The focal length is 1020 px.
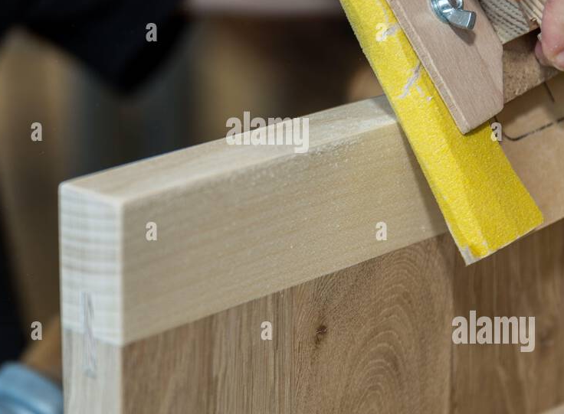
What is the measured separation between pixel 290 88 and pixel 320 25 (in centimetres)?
18

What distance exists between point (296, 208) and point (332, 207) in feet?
0.07

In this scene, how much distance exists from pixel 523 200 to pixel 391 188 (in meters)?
0.05

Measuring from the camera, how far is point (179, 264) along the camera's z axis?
0.35m

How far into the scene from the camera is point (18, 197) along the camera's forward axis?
6.64ft

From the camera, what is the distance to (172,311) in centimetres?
35

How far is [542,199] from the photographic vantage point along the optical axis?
439 mm

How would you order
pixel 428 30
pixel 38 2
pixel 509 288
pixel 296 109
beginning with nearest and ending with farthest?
pixel 428 30
pixel 509 288
pixel 38 2
pixel 296 109

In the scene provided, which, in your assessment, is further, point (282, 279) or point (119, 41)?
point (119, 41)

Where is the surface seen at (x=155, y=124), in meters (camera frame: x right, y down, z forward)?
(-0.22, -0.15, 1.78)

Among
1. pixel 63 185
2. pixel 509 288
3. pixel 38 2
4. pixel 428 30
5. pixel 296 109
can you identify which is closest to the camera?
pixel 63 185

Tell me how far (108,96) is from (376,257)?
1.42 metres

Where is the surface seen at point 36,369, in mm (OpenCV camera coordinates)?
(-144, 95, 599)

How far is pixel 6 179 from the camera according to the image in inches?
81.3

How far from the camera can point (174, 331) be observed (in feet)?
1.17

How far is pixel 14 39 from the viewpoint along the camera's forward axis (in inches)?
82.7

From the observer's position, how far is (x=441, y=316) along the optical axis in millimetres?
467

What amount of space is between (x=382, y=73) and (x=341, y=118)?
0.10 ft

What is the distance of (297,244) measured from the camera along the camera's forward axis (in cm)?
39

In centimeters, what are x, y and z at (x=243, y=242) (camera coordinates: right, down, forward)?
(-1, 1, 37)

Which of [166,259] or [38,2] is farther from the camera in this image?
[38,2]

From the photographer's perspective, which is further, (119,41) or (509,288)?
(119,41)

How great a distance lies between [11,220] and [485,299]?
5.18 feet
